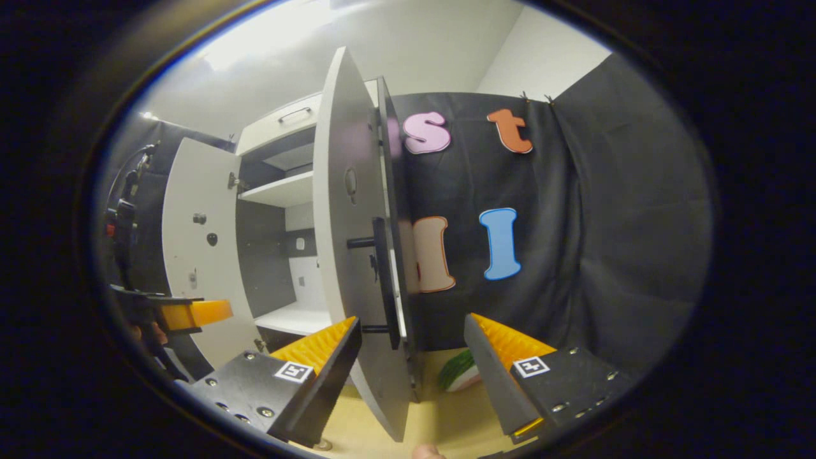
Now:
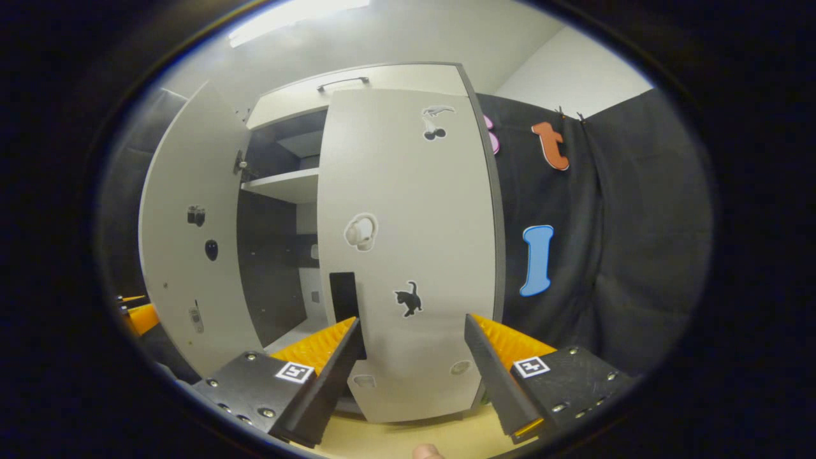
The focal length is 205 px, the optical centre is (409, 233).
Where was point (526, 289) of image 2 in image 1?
[492, 273]
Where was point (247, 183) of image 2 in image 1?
[241, 194]
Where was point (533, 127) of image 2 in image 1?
[488, 116]
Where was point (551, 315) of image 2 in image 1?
[528, 300]
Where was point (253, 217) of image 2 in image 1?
[248, 219]
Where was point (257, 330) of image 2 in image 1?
[251, 307]
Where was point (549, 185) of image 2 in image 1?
[509, 169]
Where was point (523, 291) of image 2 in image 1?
[488, 274]
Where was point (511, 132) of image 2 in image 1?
[464, 124]
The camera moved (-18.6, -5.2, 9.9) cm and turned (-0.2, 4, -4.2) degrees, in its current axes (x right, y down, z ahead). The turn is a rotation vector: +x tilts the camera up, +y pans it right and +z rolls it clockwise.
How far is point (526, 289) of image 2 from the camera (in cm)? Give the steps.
Match in image 1: (492, 273)
Lens distortion: too large to triangulate
Depth ~ 66.5 cm
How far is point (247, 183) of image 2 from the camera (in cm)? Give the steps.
Match in image 1: (241, 194)
Lens distortion: too large to triangulate
Depth ~ 33.7 cm
